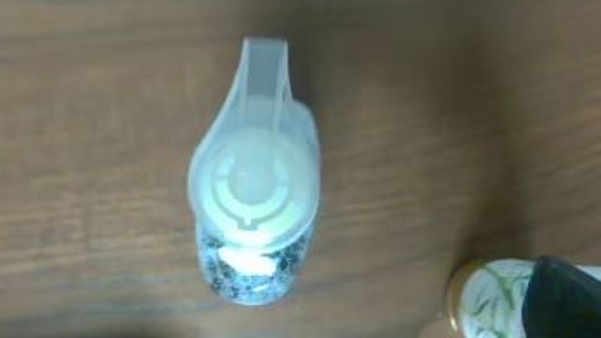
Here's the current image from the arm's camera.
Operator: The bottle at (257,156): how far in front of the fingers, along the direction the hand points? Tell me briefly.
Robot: 0.057 m in the pointing direction.
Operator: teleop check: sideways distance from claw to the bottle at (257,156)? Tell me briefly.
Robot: 0.003 m to the right, approximately.
